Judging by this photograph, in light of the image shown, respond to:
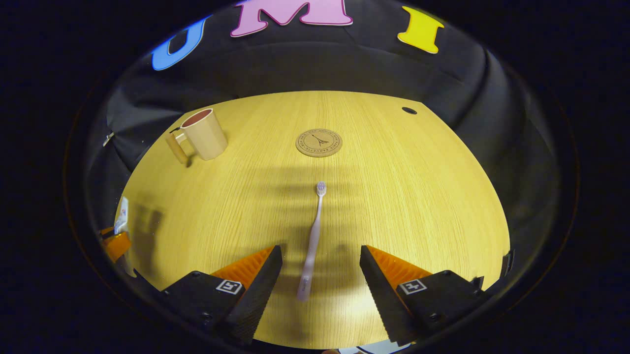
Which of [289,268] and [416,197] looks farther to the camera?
[416,197]

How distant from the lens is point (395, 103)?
17.29 inches

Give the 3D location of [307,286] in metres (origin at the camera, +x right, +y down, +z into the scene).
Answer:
(-0.009, 0.142, 0.148)

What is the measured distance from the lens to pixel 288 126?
13.99 inches

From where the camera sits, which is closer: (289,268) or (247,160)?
(289,268)

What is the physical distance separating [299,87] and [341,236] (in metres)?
0.554

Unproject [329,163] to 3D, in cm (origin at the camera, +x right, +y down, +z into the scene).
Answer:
(2.3, -3.5, 27.5)

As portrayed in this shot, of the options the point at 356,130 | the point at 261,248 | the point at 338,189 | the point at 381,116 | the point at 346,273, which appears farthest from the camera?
the point at 381,116

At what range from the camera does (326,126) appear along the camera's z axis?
34.7 centimetres

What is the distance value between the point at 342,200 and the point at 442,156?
28.4 cm

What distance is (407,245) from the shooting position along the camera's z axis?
177mm

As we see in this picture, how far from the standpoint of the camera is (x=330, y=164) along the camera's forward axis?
27.3cm

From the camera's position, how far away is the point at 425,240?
0.580 ft

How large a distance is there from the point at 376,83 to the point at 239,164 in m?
0.536

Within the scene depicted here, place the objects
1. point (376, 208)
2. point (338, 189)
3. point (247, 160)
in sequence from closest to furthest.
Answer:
point (376, 208)
point (338, 189)
point (247, 160)

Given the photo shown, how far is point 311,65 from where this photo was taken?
381 mm

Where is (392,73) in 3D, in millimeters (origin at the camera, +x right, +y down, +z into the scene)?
(264, -426, 373)

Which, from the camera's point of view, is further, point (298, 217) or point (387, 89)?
point (387, 89)

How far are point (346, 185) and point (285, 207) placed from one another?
0.333 ft

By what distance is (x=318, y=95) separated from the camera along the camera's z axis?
18.97 inches

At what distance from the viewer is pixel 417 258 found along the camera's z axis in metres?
0.162

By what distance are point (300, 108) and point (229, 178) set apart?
30.3 cm

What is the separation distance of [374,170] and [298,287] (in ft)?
0.779
